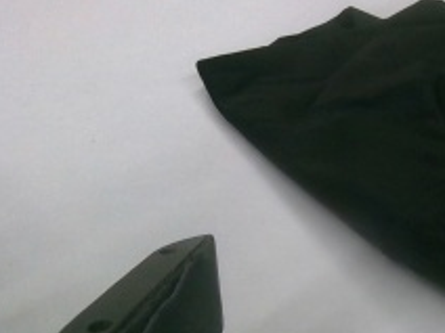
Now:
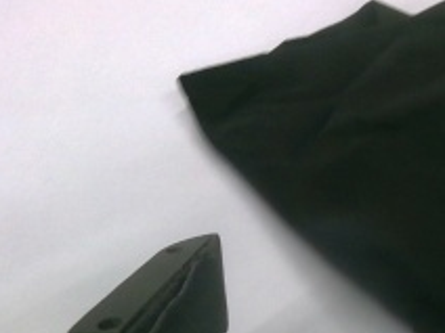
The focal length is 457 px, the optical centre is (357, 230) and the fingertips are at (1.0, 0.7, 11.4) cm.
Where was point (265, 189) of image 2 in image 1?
[266, 151]
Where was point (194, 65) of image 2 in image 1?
[206, 55]
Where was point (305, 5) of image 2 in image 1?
[294, 10]
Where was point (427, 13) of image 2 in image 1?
[396, 17]
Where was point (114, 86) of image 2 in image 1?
[139, 70]
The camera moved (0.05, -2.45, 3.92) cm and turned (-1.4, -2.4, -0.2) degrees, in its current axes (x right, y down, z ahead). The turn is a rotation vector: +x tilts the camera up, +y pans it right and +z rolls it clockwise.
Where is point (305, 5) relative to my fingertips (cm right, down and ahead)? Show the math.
In image 1: (294, 10)
Lens distortion: small, but the shift is too small to rely on once the turn is undone
Estimated depth ~ 21.0 cm
Right of the camera ~ -2.4 cm
Down from the camera ~ -10.5 cm
Offset = (right, down, depth) - fingertips = (-2.4, -10.5, 21.0) - (1.0, 0.7, 11.4) = (-3.4, -11.2, 9.6) cm
Would the fingertips close on that exact spot? no
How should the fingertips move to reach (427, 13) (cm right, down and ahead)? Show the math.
In image 1: (396, 17)
Lens distortion: small
Corrected for the turn = (396, 17) rotated by (1.4, 2.4, 0.2) degrees = (417, 2)
Disparity in y = 2 - 13 = -11 px
Pixels from centre = 2 - 230 = -228 px
Depth = (focal length * move down - pixels from centre * move ahead) / disparity = (457 * (-2.45) - (-228) * 3.92) / (-11) = (-1119.65 - (-893.76)) / (-11) = -225.89 / (-11) = 20.5 cm
Right of the camera = (x - centre x) * depth / focal length = (427 - 357) * 20.5 / 457 = 3.1 cm
Down from the camera = (y - centre y) * depth / focal length = (13 - 230) * 20.5 / 457 = -9.7 cm
Offset = (right, down, depth) - fingertips = (3.1, -9.7, 20.5) - (1.0, 0.7, 11.4) = (2.1, -10.4, 9.1) cm
Would the fingertips close on that exact spot? no
